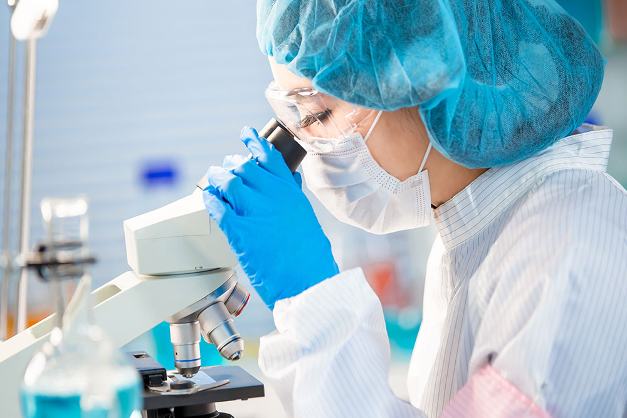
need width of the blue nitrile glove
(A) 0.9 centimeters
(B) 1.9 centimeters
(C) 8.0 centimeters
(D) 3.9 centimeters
C
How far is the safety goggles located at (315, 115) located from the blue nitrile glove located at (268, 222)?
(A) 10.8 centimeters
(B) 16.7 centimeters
A
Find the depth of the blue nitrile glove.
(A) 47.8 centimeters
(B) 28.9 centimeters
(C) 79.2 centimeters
C
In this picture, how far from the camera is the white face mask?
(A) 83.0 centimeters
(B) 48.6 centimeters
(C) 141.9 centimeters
A
